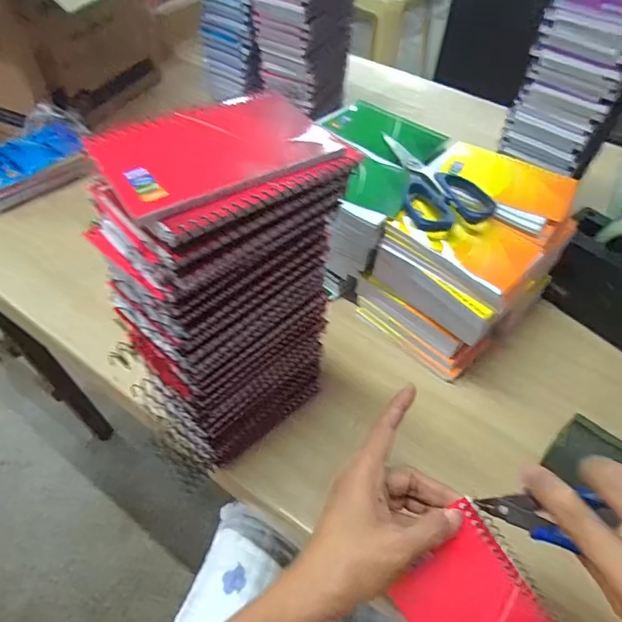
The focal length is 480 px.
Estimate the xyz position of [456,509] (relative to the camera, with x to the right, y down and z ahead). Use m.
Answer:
(0.097, 0.132, 0.317)

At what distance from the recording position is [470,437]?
458 millimetres

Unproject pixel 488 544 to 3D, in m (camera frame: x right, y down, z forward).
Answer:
(0.116, 0.153, 0.313)

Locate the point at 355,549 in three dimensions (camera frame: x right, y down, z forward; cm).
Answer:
(2.6, 14.1, 28.3)

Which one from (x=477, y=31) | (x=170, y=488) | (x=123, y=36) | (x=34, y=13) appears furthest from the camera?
(x=477, y=31)

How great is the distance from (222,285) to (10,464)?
1531 mm

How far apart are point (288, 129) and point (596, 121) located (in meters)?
0.383

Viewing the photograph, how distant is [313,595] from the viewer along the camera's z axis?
0.897ft

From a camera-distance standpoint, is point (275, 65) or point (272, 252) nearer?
point (272, 252)

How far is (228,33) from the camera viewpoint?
2.540ft

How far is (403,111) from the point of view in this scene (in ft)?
2.908

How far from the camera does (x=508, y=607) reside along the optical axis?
307 millimetres

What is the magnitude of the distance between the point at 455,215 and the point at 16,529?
1.457 metres

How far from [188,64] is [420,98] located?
0.491 meters

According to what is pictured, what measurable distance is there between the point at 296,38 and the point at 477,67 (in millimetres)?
1875

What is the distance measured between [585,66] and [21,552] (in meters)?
1.598

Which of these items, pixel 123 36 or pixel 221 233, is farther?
pixel 123 36

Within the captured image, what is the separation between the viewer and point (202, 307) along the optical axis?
10.95 inches

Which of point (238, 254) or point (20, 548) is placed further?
point (20, 548)

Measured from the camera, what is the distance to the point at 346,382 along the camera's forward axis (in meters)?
0.500

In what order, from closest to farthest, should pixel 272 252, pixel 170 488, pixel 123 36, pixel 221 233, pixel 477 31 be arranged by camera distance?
pixel 221 233 → pixel 272 252 → pixel 123 36 → pixel 170 488 → pixel 477 31

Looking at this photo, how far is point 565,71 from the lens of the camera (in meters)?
0.502

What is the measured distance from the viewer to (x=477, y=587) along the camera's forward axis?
1.018 feet
